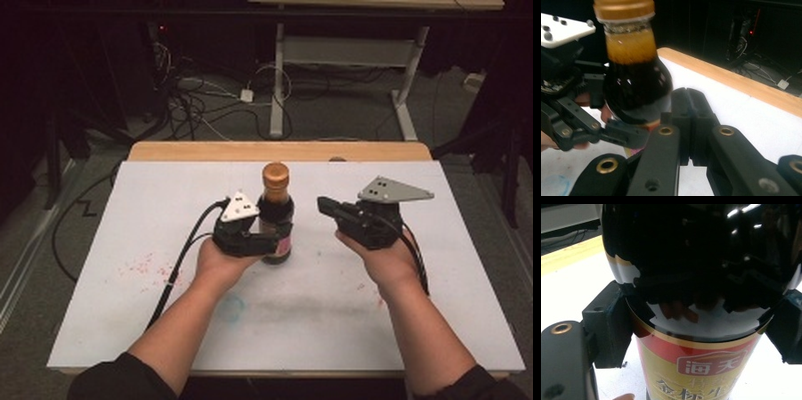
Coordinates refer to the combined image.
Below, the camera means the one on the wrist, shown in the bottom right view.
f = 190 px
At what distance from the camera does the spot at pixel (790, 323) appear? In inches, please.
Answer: About 3.3 inches
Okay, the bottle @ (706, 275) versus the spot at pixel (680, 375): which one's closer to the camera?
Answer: The bottle @ (706, 275)
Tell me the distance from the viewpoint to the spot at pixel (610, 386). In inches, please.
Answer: About 8.6 inches
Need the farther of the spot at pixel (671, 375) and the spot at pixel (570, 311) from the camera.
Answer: The spot at pixel (570, 311)
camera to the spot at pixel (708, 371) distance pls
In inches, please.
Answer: About 3.4 inches
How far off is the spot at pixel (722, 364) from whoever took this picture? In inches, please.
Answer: About 3.3 inches
